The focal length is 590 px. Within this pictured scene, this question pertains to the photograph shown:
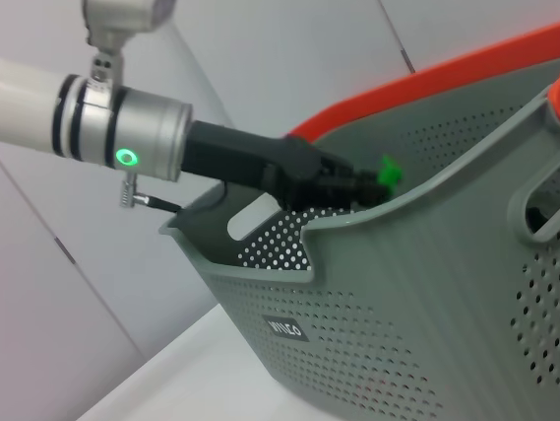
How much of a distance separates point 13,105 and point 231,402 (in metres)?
0.35

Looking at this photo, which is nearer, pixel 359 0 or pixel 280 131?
pixel 359 0

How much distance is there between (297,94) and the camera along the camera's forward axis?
2.292 ft

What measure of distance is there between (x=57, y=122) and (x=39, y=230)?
44.6cm

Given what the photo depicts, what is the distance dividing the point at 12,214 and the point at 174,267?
0.23 metres

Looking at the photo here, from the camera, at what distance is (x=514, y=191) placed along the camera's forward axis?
0.983ft

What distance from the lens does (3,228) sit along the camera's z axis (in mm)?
785

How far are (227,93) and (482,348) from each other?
1.938ft

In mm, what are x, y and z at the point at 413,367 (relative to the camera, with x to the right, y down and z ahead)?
(76, 89, 337)

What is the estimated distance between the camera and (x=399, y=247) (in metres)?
0.29

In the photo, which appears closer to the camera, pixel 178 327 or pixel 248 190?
pixel 248 190

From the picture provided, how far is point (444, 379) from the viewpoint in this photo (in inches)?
12.76

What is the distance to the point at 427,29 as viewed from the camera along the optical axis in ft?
1.65

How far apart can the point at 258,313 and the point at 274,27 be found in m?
0.34

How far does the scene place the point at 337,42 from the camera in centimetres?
59.9

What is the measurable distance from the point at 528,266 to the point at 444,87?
236mm

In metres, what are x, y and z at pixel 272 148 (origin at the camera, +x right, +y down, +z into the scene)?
(-0.006, -0.046, 0.437)

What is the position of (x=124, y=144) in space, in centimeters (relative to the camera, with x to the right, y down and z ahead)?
(-10.7, -4.5, 41.5)

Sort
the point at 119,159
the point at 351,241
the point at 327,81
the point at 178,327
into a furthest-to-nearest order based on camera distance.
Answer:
the point at 178,327, the point at 327,81, the point at 119,159, the point at 351,241

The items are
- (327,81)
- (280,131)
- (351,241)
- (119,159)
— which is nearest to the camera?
(351,241)

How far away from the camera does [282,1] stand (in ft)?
2.06

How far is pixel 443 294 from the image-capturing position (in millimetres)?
298

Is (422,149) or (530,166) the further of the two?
(422,149)
